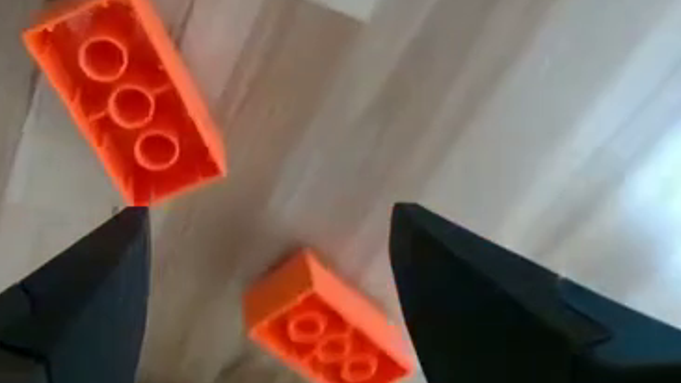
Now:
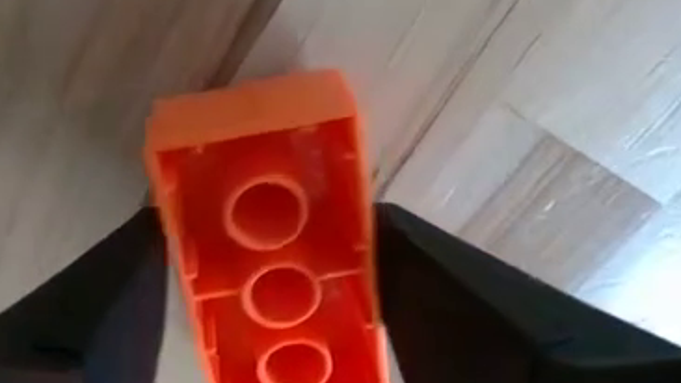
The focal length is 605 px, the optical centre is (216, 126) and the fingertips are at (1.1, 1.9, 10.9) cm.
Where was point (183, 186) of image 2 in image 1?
[50, 52]
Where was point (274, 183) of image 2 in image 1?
[102, 40]
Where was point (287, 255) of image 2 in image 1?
[126, 81]
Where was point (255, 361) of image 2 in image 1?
[133, 152]
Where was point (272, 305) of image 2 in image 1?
[129, 114]
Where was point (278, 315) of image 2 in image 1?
[134, 119]
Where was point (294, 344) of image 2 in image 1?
[151, 136]
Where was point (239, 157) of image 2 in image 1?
[76, 29]
